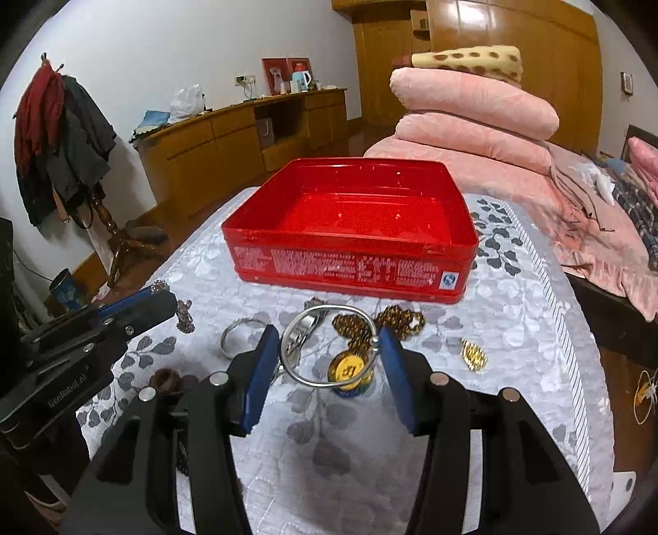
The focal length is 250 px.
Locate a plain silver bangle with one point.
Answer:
(241, 333)

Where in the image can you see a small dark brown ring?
(167, 381)

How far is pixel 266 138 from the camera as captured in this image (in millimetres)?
1783

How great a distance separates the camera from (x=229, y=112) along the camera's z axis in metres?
1.38

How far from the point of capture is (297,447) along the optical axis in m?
0.14

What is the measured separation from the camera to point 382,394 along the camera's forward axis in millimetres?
168

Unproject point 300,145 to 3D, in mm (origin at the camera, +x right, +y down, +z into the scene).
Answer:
(-253, -1092, 2019)

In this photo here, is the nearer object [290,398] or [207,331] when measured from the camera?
[290,398]

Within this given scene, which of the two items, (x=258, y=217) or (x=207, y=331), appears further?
(x=258, y=217)

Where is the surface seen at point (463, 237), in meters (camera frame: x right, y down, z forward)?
(0.139, -0.034, 0.236)

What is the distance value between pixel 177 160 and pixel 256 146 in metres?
0.65

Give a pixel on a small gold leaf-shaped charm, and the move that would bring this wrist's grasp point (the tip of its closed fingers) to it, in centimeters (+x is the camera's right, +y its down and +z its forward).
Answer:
(475, 354), offset (11.9, 3.3, 4.7)

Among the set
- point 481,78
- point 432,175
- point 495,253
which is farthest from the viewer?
point 481,78

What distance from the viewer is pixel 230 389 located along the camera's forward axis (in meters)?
0.07

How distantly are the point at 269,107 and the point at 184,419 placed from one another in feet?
7.68

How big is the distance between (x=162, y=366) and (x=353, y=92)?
13.544ft

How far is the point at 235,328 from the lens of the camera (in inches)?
8.91

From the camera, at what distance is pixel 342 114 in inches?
96.37

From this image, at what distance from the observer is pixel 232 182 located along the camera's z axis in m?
1.64

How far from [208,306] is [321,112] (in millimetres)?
2477
